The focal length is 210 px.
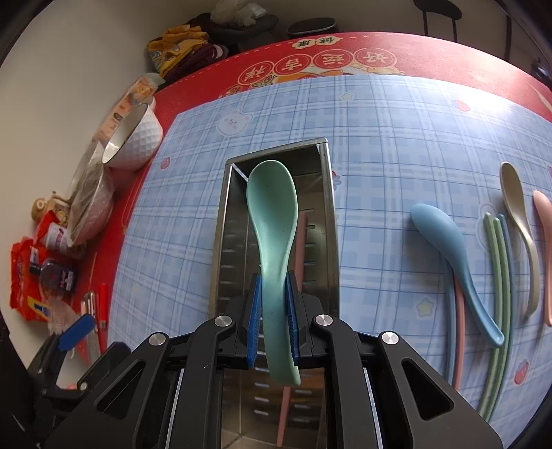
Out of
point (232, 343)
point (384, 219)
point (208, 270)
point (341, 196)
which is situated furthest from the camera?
point (208, 270)

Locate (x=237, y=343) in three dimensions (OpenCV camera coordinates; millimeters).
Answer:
(-13, 43, 71)

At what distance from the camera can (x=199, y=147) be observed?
29.1 cm

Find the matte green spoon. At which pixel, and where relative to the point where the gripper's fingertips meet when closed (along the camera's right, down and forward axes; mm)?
[273, 214], offset (-1, -46, 7)

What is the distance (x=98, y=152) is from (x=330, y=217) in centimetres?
58.6

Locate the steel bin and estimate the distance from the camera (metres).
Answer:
[221,221], 0.174 metres

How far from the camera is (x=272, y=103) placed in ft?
0.865

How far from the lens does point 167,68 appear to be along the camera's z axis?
51.5 centimetres

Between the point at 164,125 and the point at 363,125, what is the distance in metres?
0.399

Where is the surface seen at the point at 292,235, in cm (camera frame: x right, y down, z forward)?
(1.2, 0.4, 12.7)

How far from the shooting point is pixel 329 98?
0.749 feet

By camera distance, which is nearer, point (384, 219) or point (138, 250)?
point (384, 219)

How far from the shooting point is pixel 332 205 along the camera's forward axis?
0.460 ft

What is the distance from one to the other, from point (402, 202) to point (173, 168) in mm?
314

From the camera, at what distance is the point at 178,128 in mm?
345

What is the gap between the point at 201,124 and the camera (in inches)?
12.37

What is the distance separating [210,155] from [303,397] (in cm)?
29.8

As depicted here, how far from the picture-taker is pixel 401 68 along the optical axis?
0.668 feet

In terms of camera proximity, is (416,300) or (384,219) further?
(384,219)
